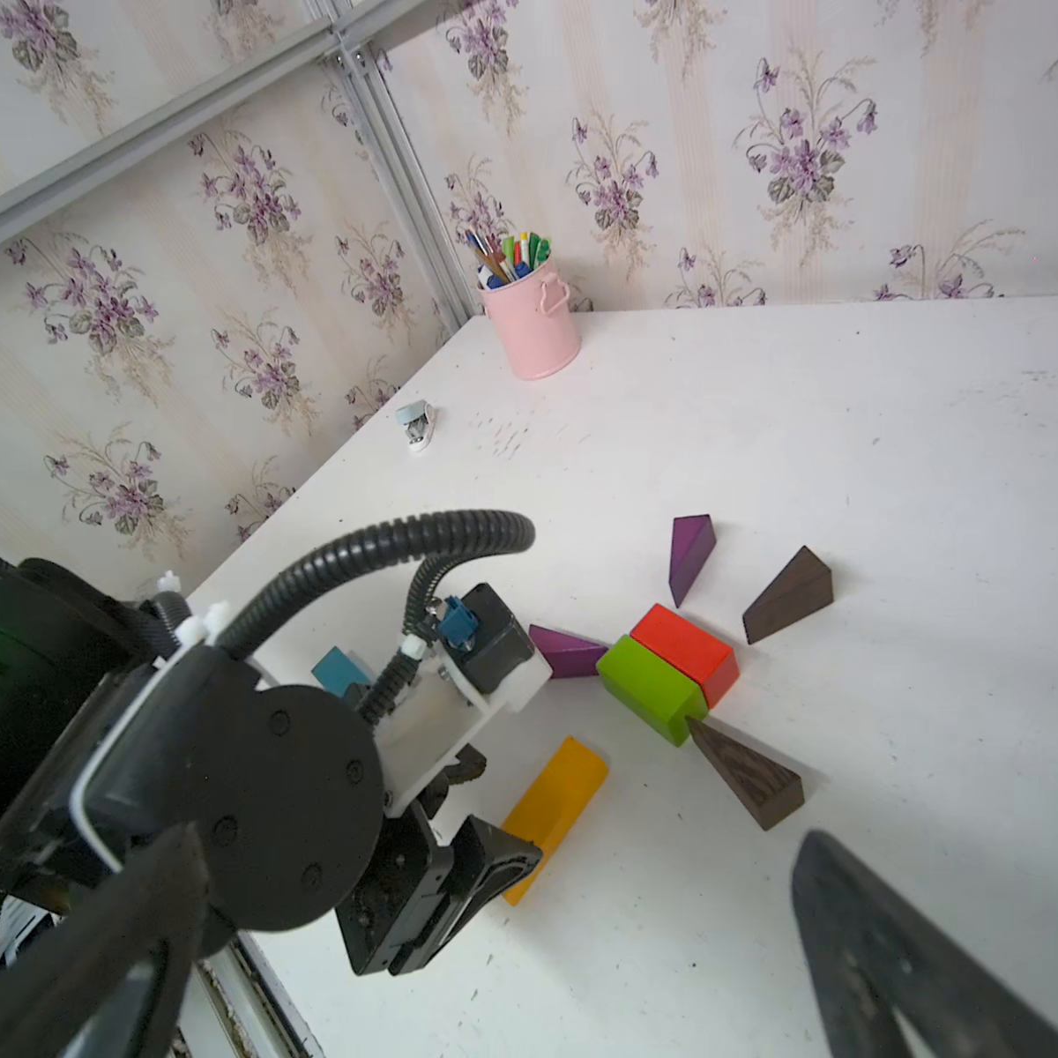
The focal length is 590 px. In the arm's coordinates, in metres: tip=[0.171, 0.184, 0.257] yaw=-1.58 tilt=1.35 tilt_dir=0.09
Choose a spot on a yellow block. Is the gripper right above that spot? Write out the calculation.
Yellow block: at (545, 813)
Going straight down, the gripper lands: below the image
Offset right in the image ≈ -0.068 m
Offset up in the image ≈ 0.126 m
Image right, in the arm's axes = (cos(yaw), sin(yaw)) = (cos(-1.58), sin(-1.58)) = (-0.009, -1.000)
Image up, in the arm's axes = (-sin(yaw), cos(yaw)) = (1.000, -0.009)
Move = offset right × image right + offset up × image up = -0.068 × (-0.009, -1.000) + 0.126 × (1.000, -0.009) = (0.127, 0.067) m
Target = tip + move = (0.171, 0.184) + (0.127, 0.067) = (0.298, 0.251) m
Length of the move = √(0.127² + 0.067²) = 0.144 m
Lined up (within 0.02 m)? 0.144 ≥ 0.02, so no
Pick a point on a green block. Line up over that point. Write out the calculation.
Green block: at (663, 696)
Going straight down, the gripper lands: below the image
Offset right in the image ≈ 0.014 m
Offset up in the image ≈ 0.170 m
Image right, in the arm's axes = (cos(yaw), sin(yaw)) = (cos(-1.58), sin(-1.58)) = (-0.009, -1.000)
Image up, in the arm's axes = (-sin(yaw), cos(yaw)) = (1.000, -0.009)
Move = offset right × image right + offset up × image up = 0.014 × (-0.009, -1.000) + 0.170 × (1.000, -0.009) = (0.170, -0.016) m
Target = tip + move = (0.171, 0.184) + (0.170, -0.016) = (0.341, 0.168) m
Length of the move = √(0.170² + (-0.016)²) = 0.171 m
Lined up to begin with (within 0.02 m)? 0.171 ≥ 0.02, so no
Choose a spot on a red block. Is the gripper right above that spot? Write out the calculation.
Red block: at (692, 651)
Going straight down, the gripper lands: below the image
Offset right in the image ≈ 0.038 m
Offset up in the image ≈ 0.193 m
Image right, in the arm's axes = (cos(yaw), sin(yaw)) = (cos(-1.58), sin(-1.58)) = (-0.009, -1.000)
Image up, in the arm's axes = (-sin(yaw), cos(yaw)) = (1.000, -0.009)
Move = offset right × image right + offset up × image up = 0.038 × (-0.009, -1.000) + 0.193 × (1.000, -0.009) = (0.193, -0.040) m
Target = tip + move = (0.171, 0.184) + (0.193, -0.040) = (0.364, 0.144) m
Length of the move = √(0.193² + (-0.040)²) = 0.197 m
Lined up (within 0.02 m)? 0.197 ≥ 0.02, so no
